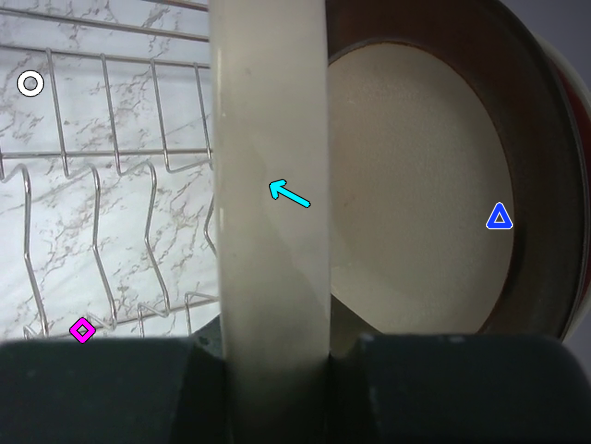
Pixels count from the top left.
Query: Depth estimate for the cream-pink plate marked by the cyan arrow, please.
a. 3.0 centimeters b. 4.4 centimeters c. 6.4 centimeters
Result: c
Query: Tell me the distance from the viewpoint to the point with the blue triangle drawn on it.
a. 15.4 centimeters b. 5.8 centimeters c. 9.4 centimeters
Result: a
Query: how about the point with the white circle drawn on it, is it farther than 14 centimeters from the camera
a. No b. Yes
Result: b
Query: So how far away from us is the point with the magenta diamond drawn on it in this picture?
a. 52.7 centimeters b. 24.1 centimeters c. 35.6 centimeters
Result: b
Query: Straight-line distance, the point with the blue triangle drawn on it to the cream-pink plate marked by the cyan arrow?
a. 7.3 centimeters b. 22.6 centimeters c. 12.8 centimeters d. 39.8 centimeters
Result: c
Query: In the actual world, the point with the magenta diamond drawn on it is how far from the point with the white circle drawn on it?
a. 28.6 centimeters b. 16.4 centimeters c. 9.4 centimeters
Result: b
